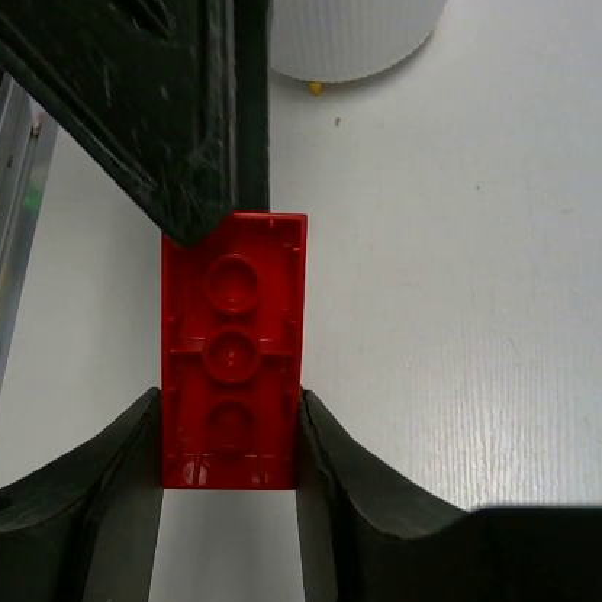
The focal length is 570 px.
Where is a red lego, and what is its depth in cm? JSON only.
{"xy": [232, 287], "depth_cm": 12.6}
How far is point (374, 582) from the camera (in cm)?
4.9
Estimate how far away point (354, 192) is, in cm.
35.9
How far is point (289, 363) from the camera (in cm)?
13.0
